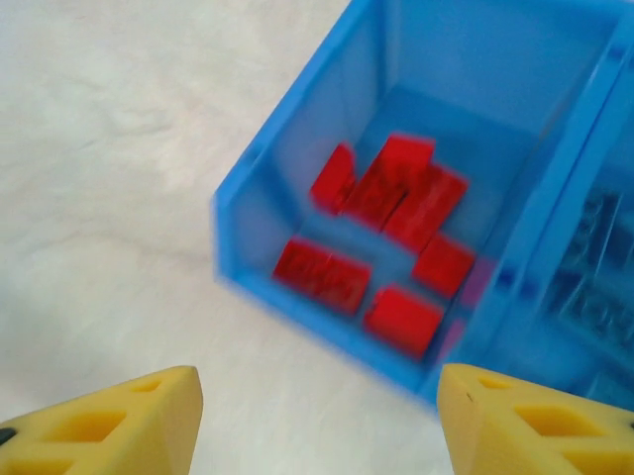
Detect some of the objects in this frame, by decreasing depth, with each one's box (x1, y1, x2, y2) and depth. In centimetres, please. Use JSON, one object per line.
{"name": "red toy brick", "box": [344, 160, 406, 231], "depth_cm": 28.7}
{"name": "red toy brick", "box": [310, 143, 356, 215], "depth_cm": 28.6}
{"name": "blue plastic bin", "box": [212, 0, 634, 401], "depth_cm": 28.4}
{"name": "red toy brick", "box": [384, 164, 469, 253], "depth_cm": 27.9}
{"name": "red toy brick", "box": [273, 238, 371, 314], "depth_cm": 27.1}
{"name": "red toy brick", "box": [412, 234, 475, 298], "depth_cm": 26.4}
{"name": "red toy brick", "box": [376, 134, 435, 190], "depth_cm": 25.8}
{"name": "dark blue toy brick", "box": [548, 270, 583, 313], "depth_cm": 25.5}
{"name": "dark blue toy brick", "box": [607, 213, 634, 267], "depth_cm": 25.5}
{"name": "dark blue toy brick", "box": [561, 190, 621, 273], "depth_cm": 25.2}
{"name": "red toy brick", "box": [364, 286, 443, 359], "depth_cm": 24.6}
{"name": "blue plastic bin", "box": [478, 51, 634, 409], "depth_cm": 23.9}
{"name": "dark blue toy brick", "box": [561, 278, 634, 368], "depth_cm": 23.6}

